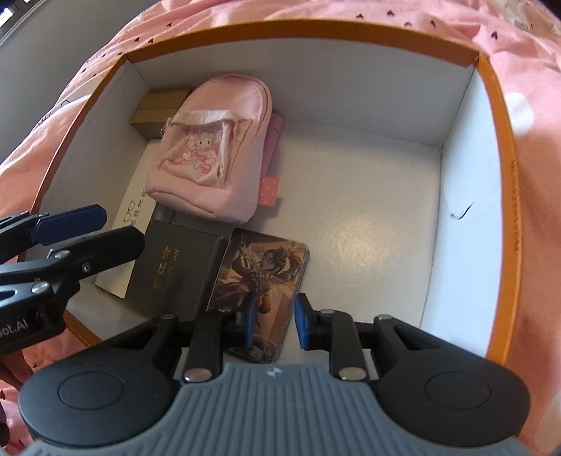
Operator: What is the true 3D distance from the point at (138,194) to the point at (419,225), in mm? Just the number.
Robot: 248
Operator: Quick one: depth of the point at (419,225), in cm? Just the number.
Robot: 18.6
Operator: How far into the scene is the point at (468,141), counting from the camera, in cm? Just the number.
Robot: 13.1
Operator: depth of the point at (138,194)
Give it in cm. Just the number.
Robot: 22.3
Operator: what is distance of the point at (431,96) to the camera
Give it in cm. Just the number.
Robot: 14.6
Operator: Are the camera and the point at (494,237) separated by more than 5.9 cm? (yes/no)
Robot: yes
